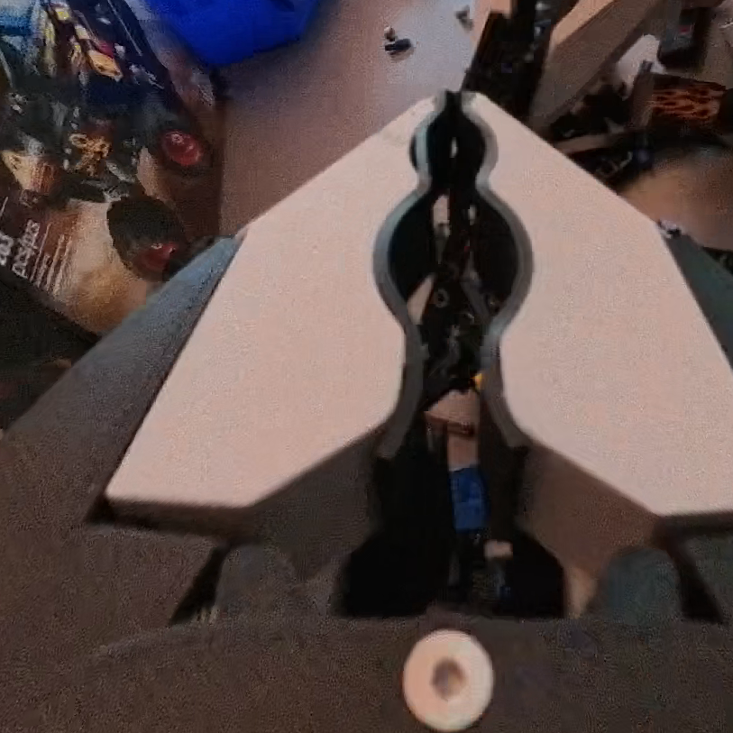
Operator: Are the camera and point 134,271 separated by more than 60 centimetres? Yes or no?
Robot: no
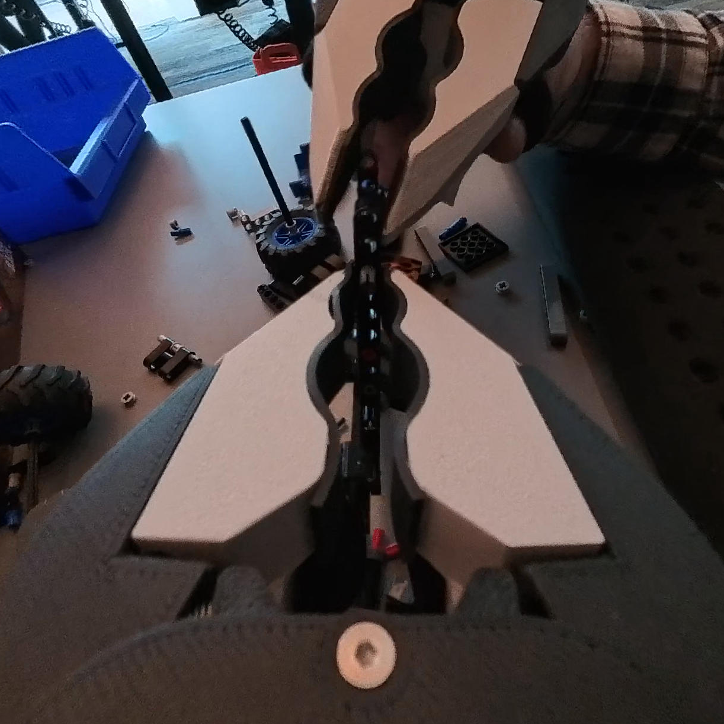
Operator: Are the camera and point 143,26 separated by more than 740 centimetres? Yes or no?
Robot: no
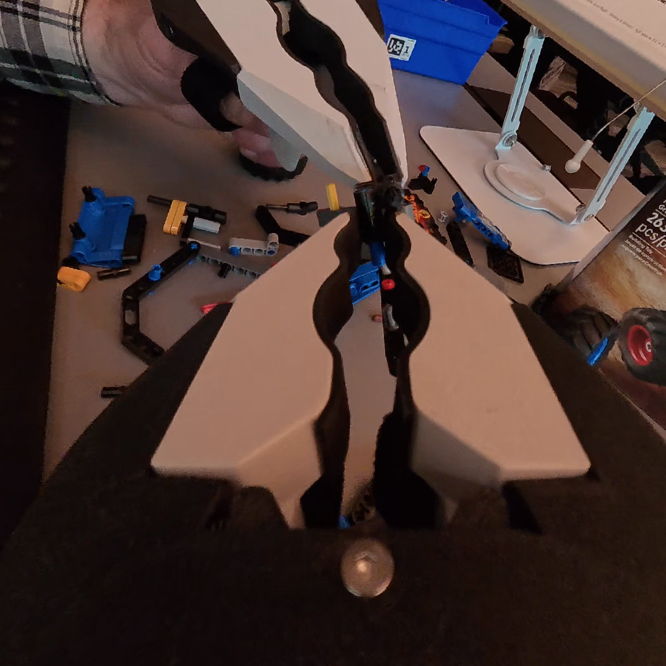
Operator: Are the camera and point 11,174 separated by more than 60 centimetres? Yes or no?
Robot: no
